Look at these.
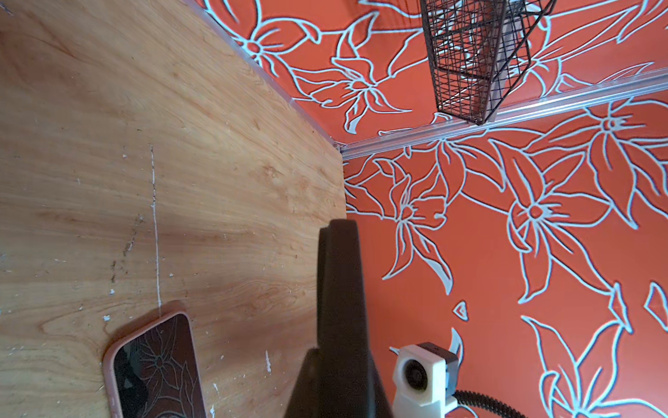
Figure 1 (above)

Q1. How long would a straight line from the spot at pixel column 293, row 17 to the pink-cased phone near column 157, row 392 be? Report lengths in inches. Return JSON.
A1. {"answer_in": 18.1}

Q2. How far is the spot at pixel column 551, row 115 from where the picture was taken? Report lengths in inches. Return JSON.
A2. {"answer_in": 28.5}

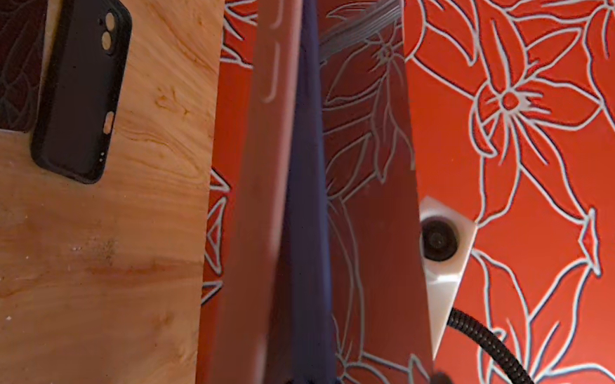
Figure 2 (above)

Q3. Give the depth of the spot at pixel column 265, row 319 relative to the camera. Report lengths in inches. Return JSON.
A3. {"answer_in": 3.1}

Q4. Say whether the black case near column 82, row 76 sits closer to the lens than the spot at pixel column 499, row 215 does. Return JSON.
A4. {"answer": true}

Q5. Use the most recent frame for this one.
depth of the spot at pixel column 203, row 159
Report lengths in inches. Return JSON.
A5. {"answer_in": 26.0}

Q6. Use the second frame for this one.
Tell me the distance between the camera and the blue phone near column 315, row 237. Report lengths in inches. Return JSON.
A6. {"answer_in": 3.2}

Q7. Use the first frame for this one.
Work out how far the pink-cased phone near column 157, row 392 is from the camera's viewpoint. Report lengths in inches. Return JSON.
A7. {"answer_in": 10.0}

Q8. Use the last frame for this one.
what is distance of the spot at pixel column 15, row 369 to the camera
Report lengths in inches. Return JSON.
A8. {"answer_in": 13.8}

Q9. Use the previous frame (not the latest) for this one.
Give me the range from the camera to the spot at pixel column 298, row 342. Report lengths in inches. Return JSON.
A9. {"answer_in": 19.5}

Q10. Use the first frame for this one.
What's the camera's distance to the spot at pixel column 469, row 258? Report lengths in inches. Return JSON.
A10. {"answer_in": 29.6}

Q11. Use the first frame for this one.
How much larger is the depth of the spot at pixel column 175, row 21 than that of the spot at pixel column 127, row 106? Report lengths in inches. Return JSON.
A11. {"answer_in": 2.5}

